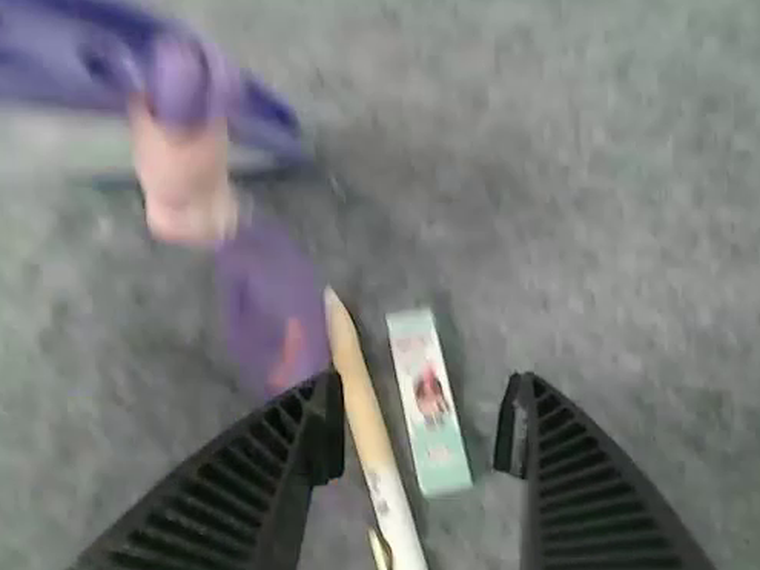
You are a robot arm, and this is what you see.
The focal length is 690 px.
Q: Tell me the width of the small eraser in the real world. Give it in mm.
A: 16 millimeters
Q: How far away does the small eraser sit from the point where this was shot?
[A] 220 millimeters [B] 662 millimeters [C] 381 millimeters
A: [A]
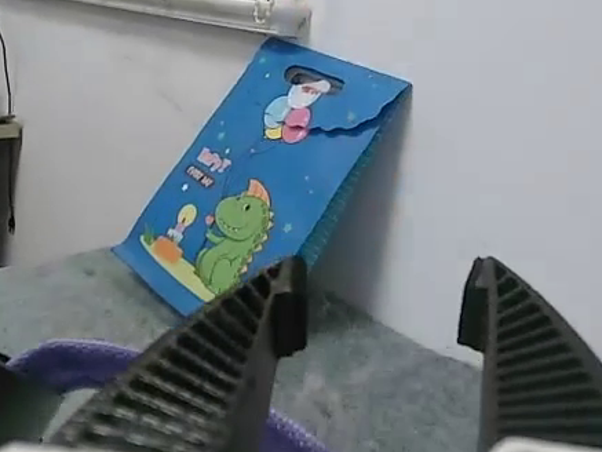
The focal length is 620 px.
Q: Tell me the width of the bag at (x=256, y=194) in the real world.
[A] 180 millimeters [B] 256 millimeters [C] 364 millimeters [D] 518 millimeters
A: [B]
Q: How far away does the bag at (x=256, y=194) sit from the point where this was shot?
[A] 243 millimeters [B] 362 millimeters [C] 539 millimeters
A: [C]
